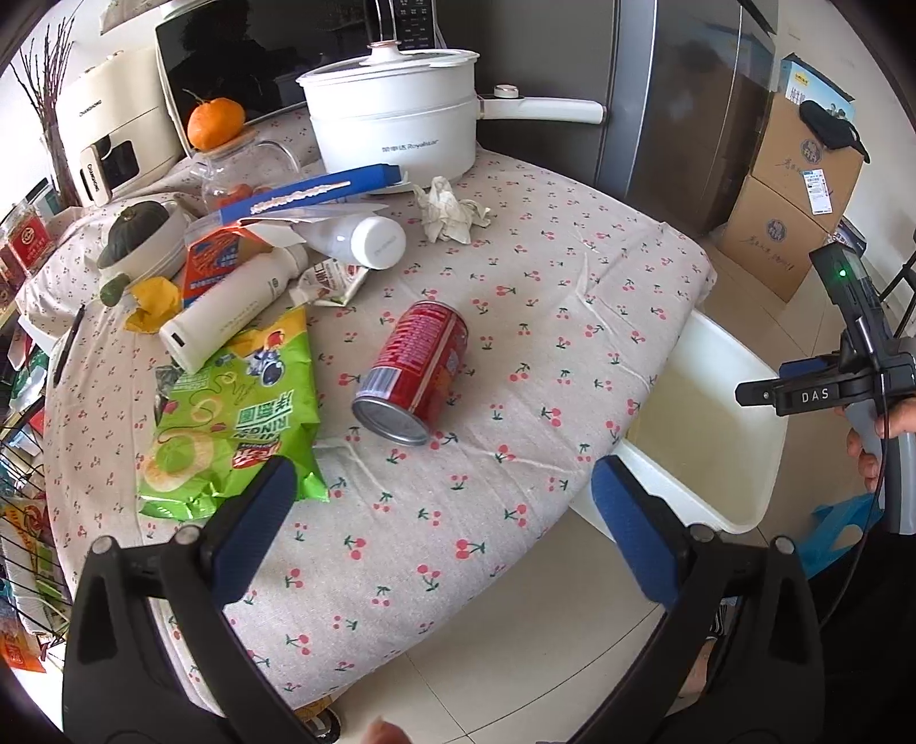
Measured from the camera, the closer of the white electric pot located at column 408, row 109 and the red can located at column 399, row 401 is the red can.
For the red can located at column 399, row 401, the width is 4.7 centimeters.
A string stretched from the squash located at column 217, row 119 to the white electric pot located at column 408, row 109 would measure 24.6 centimeters.
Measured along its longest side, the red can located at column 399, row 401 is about 9.4 centimeters.
